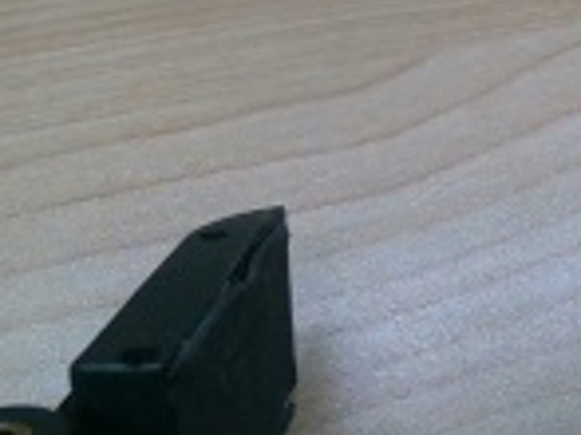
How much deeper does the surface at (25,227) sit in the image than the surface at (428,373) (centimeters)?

2.2 cm

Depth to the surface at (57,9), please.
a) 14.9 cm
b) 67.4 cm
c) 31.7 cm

a) 14.9 cm

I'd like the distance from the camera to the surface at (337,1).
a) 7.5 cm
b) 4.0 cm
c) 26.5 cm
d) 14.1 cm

d) 14.1 cm

